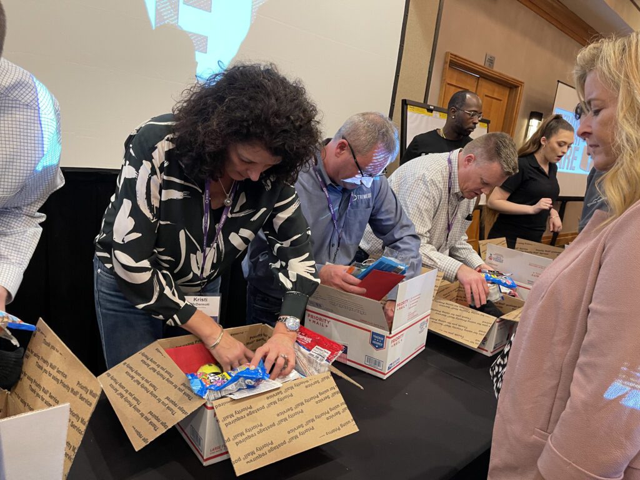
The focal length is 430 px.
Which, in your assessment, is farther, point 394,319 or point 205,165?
point 394,319

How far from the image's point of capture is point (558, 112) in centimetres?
536

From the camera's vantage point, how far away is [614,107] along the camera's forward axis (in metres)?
0.69

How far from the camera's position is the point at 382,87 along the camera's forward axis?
9.71ft

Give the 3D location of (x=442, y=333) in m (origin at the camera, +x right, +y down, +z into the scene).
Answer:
(0.39, 0.30, 1.38)

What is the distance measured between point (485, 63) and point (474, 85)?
0.24m

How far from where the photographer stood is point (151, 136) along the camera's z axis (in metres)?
0.94

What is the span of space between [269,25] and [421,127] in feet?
5.92

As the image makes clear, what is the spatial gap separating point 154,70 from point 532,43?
4.97m

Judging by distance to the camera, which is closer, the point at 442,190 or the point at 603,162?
the point at 603,162

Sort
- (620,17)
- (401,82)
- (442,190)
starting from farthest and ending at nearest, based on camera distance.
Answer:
(620,17)
(401,82)
(442,190)

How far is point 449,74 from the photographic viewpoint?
432 cm

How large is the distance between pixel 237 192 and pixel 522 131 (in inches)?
214

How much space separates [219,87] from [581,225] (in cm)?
111

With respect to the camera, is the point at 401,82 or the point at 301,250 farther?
the point at 401,82

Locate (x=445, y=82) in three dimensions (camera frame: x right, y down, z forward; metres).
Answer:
(1.24, -1.55, 4.24)

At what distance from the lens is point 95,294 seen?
45.3 inches

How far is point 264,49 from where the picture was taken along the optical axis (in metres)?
2.16

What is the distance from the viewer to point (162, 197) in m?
0.96

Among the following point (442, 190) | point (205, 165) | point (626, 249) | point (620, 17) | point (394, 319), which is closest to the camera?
point (626, 249)

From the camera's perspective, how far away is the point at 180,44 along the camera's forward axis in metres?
1.88

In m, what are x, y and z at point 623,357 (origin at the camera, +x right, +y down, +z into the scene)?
(0.40, 0.15, 0.57)

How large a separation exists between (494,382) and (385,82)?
2.38 meters
